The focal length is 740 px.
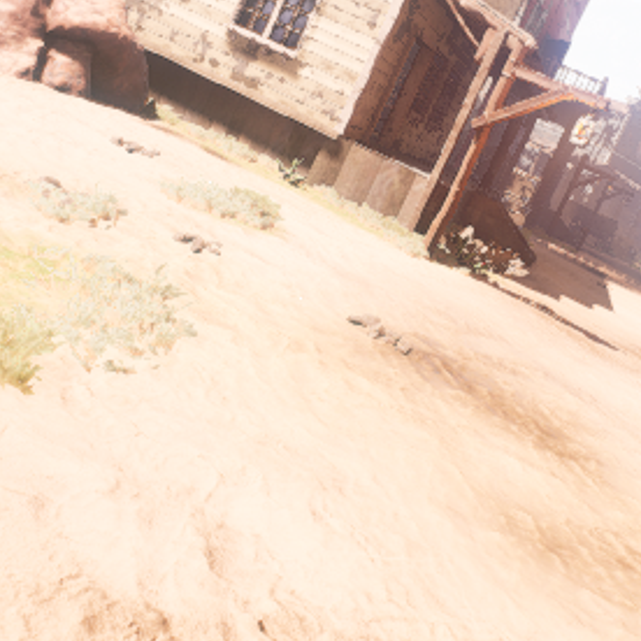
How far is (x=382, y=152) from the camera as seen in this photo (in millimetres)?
12786

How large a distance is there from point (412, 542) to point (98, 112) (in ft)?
28.7

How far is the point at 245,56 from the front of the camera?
12.6 meters

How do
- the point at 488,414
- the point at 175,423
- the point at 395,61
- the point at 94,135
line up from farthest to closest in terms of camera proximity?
the point at 395,61 → the point at 94,135 → the point at 488,414 → the point at 175,423

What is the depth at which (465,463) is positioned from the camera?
14.8 feet

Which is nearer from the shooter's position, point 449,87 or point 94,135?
point 94,135

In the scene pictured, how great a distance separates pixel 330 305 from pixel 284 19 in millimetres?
18549

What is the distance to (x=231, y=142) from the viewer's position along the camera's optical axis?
12.2 meters

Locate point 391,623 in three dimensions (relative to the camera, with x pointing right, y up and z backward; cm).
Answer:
(27, -102, -284)

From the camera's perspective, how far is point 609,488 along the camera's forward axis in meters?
5.14

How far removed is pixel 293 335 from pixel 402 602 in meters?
2.56

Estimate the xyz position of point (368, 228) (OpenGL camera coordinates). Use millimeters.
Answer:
(742, 1416, -10959)

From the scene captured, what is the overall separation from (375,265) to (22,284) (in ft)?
16.4

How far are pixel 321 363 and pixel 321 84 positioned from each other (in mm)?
8345

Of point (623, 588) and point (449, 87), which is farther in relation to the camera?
point (449, 87)

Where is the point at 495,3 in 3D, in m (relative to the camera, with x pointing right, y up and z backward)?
(4.42, 7.99, -17.24)

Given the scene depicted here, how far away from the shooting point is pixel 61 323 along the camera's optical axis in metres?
3.86

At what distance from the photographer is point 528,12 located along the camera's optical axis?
22.1m

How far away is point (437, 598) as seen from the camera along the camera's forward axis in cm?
311

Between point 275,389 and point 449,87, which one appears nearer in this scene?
point 275,389

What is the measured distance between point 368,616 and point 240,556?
493 millimetres

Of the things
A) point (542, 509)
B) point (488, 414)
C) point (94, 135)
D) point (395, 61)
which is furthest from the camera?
point (395, 61)

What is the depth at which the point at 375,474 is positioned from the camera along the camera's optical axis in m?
3.88
